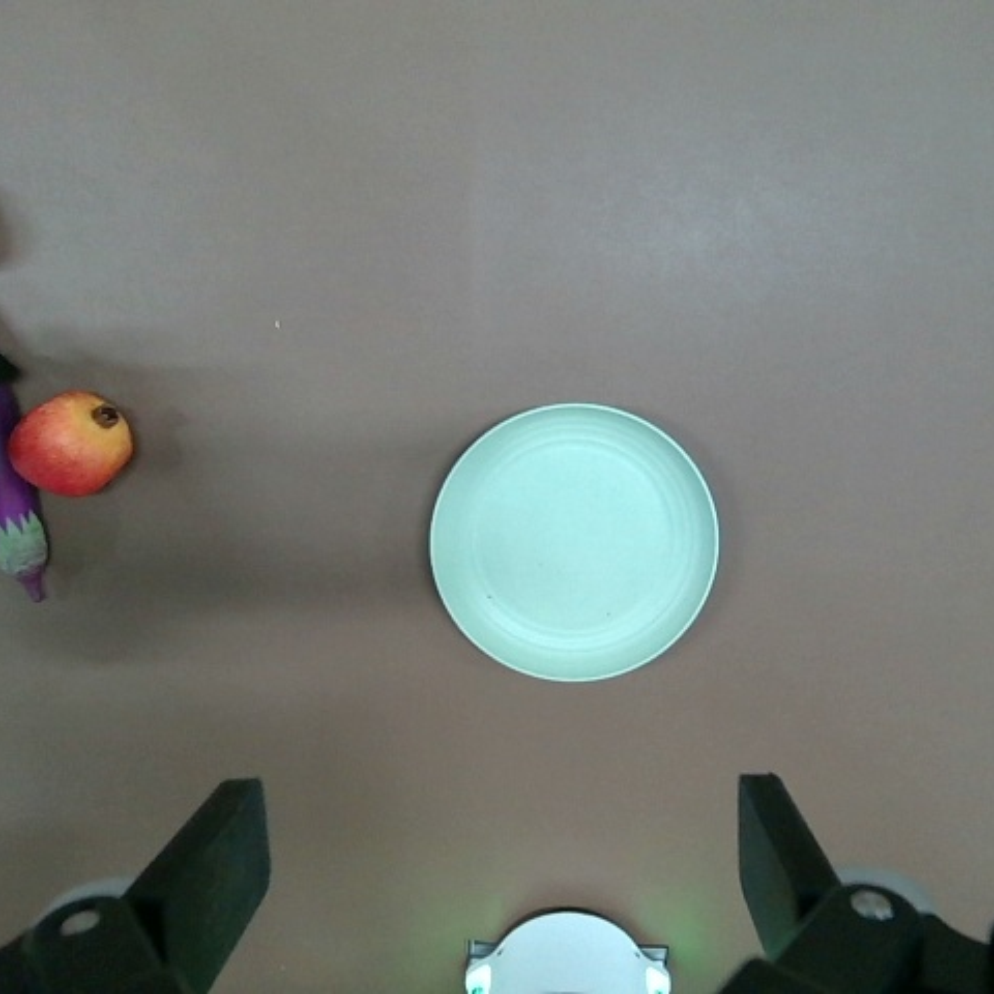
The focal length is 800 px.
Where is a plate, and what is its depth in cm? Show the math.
Location: (576, 516)
Endpoints: (431, 542), (717, 542)
Size in pixels = 717 - 431 = 286 px
Actual size ≈ 22.3 cm
Depth = focal length × actual size / size in pixels = 800 × 22.3 / 286 = 62.4 cm
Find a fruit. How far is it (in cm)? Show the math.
Location: (69, 446)
Endpoints: (31, 484), (110, 405)
Size in pixels = √((110 - 31)² + (484 - 405)²) = 112 px
Actual size ≈ 7.8 cm
Depth = focal length × actual size / size in pixels = 800 × 7.8 / 112 = 55.7 cm
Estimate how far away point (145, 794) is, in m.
0.700
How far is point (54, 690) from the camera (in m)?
0.678
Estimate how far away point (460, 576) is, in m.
0.635
